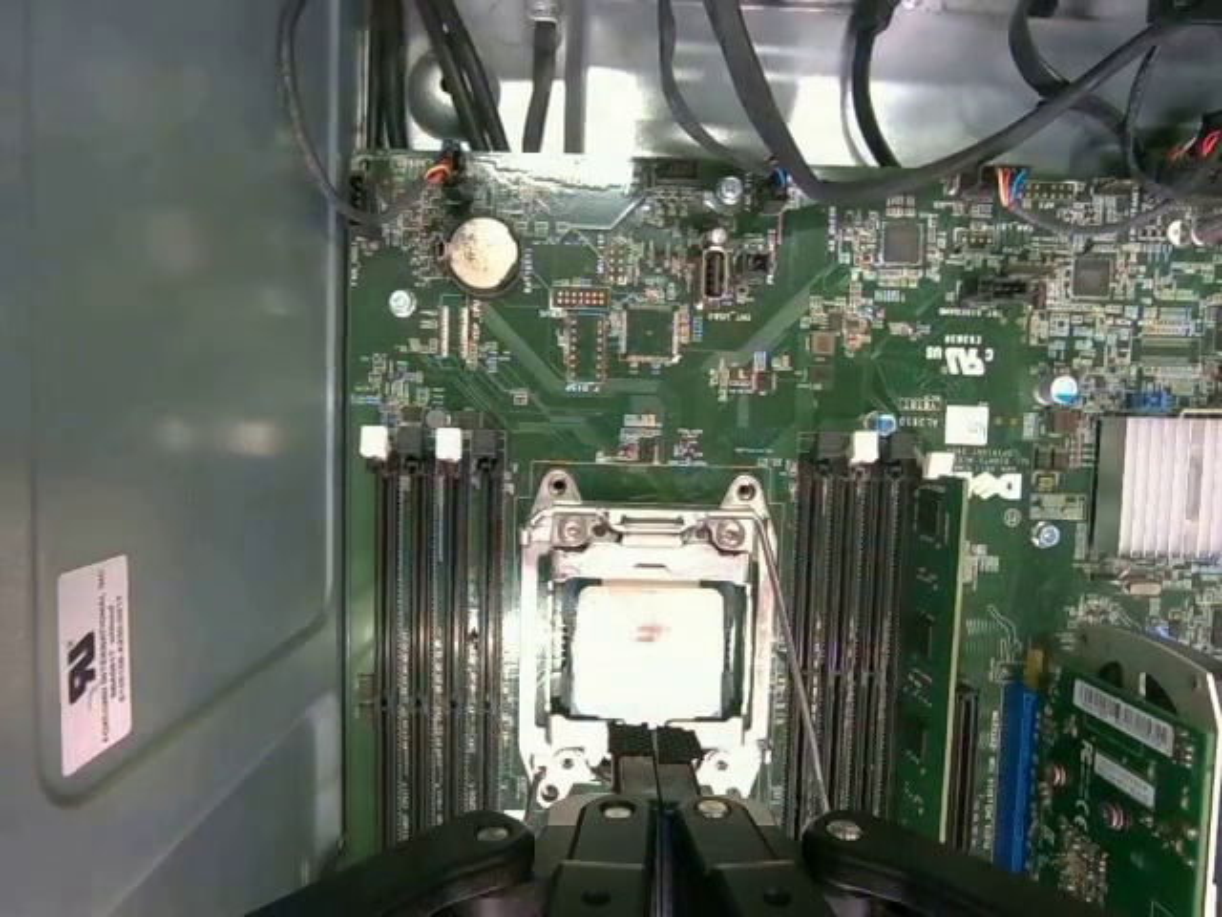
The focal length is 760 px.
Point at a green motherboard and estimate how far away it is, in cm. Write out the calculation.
Location: (652, 362)
Edges: (348, 509), (1206, 552)
Size in the image = sqrt((1206 - 348)^2 + (552 - 509)^2) = 859 px
True size: about 25.7 cm
Depth = focal length * true size / size in the image = 760 * 25.7 / 859 = 22.7 cm
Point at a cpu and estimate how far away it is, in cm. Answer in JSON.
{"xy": [652, 650], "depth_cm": 22.3}
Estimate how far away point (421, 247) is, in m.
0.222
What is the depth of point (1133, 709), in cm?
18.4
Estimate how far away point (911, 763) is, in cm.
22.0
